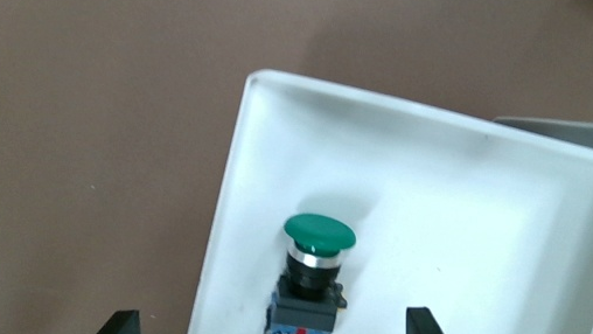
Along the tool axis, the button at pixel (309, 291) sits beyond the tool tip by 2.7 inches.
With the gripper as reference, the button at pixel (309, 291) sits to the right.
